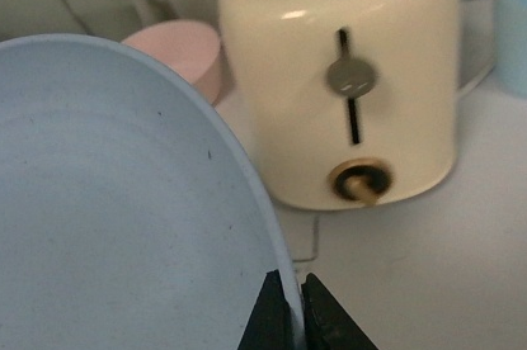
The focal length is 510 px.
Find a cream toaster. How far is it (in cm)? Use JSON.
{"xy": [343, 37], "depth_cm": 24.1}
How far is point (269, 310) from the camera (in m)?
0.085
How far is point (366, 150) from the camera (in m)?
0.291
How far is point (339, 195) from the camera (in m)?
0.312
